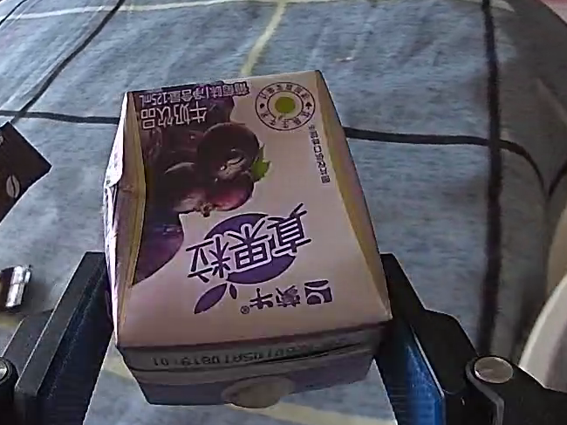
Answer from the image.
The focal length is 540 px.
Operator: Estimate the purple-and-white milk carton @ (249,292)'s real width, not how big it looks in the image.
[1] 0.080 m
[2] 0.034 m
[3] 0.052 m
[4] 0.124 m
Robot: [3]
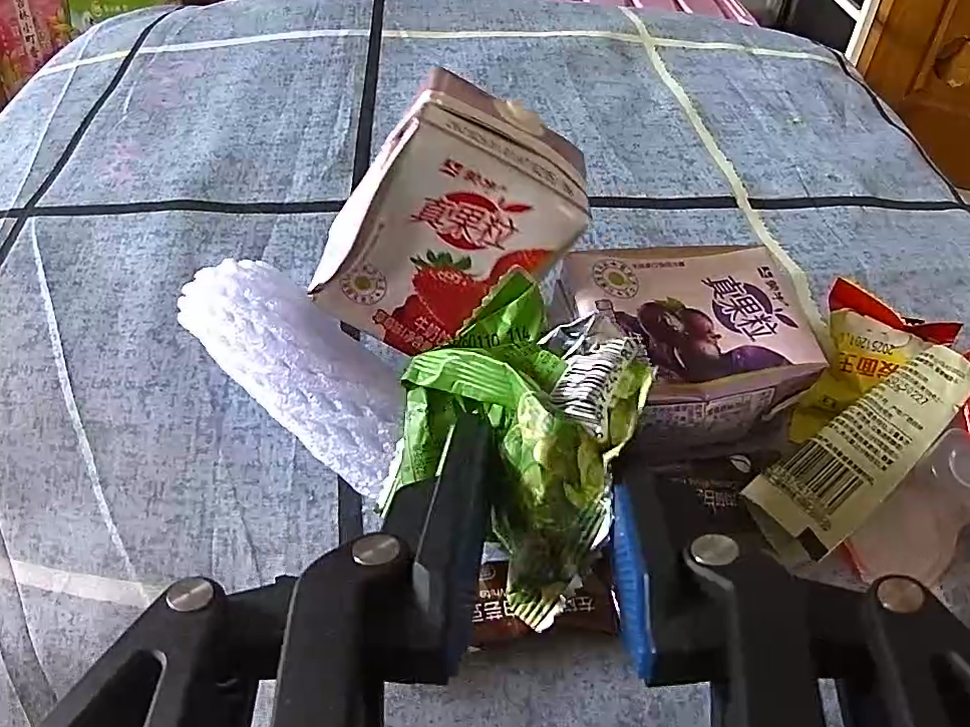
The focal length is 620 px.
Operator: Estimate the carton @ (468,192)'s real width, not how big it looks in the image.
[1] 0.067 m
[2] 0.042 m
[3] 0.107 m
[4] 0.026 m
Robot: [2]
